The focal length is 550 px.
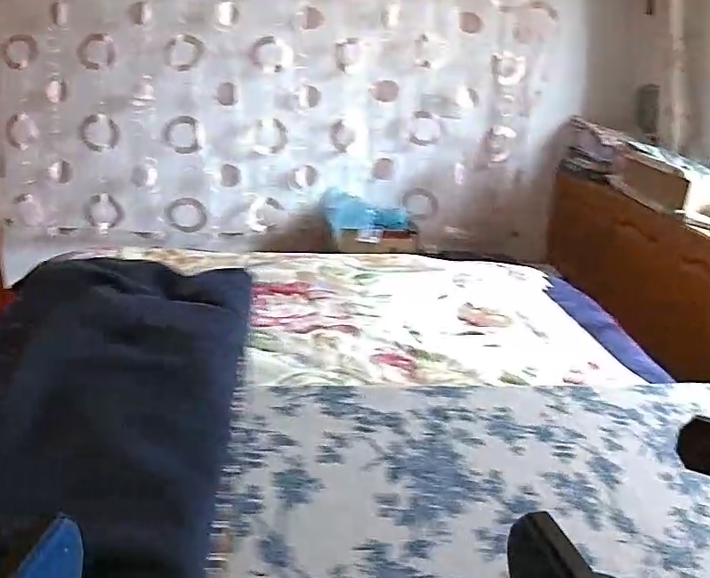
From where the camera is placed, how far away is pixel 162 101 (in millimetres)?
1764

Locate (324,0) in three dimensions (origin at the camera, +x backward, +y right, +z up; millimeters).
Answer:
(-1755, -80, 1024)

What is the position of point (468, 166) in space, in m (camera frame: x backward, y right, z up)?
(-2.064, 0.439, 0.475)

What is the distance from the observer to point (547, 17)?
75.43 inches

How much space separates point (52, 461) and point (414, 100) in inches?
76.74

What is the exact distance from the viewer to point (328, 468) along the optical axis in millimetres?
302

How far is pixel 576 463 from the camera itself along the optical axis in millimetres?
331

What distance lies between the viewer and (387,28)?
183.4 cm

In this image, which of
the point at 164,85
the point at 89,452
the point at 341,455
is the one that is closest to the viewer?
the point at 89,452

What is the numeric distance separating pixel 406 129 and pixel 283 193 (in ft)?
1.68

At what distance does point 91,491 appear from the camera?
183mm

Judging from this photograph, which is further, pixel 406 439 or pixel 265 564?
pixel 406 439

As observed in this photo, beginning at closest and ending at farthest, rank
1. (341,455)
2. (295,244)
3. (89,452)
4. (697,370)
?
(89,452), (341,455), (697,370), (295,244)

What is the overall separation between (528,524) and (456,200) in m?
2.07

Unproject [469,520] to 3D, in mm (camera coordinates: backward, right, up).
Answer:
(-274, 64, -122)

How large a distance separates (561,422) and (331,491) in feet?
0.62

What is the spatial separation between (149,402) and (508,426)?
0.797 feet

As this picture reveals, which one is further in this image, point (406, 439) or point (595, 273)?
point (595, 273)

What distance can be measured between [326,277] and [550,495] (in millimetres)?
1009

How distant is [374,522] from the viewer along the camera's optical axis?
266 mm

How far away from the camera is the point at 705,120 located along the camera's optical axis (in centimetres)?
177.0

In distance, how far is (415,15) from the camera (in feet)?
6.00

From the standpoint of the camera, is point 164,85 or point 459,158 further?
point 459,158
